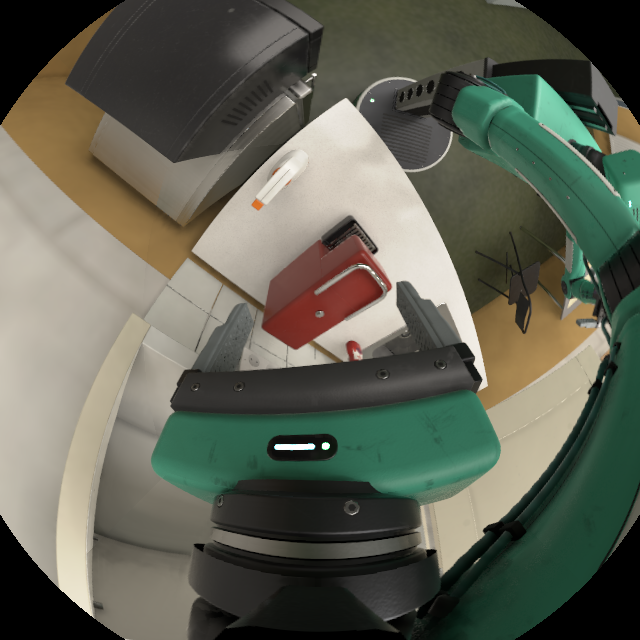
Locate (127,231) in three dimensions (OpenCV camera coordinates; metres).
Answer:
(-0.547, -0.251, 0.441)

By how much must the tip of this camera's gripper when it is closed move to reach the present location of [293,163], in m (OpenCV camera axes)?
(-0.040, -0.216, 0.109)

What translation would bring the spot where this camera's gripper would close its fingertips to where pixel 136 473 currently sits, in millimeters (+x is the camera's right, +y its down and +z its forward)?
(-302, 264, 55)

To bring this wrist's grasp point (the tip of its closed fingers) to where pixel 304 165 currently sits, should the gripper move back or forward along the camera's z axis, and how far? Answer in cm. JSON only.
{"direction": "forward", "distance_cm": 21.6}

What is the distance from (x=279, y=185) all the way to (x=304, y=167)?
0.15 meters

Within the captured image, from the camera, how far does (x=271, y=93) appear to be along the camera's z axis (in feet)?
1.04

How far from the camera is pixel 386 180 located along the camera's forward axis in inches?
19.96

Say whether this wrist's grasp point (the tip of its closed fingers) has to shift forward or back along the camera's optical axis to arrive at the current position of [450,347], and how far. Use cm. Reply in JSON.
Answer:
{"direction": "back", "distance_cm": 9.1}

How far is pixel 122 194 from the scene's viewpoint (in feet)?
1.49

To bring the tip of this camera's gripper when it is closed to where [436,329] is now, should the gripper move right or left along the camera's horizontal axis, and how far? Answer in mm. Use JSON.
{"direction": "right", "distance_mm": 57}

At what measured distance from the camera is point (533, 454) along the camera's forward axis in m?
0.23

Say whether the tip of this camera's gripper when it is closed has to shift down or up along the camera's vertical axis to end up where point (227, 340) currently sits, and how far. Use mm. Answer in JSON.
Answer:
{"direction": "down", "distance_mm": 25}

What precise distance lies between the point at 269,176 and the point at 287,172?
0.15 metres

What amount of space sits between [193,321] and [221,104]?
0.49 metres

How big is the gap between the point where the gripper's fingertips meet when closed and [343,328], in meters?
0.73

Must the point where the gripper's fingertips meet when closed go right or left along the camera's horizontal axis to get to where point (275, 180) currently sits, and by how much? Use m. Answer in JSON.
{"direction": "left", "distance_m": 0.066}

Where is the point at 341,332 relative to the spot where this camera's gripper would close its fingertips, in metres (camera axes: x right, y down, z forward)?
(0.085, 0.063, 0.739)

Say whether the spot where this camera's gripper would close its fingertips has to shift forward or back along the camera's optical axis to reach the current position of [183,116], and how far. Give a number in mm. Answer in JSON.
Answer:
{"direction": "forward", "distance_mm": 52}

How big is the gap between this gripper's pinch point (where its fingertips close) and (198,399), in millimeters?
111

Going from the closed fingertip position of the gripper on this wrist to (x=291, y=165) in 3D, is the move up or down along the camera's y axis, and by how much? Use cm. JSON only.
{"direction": "up", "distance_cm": 21.0}
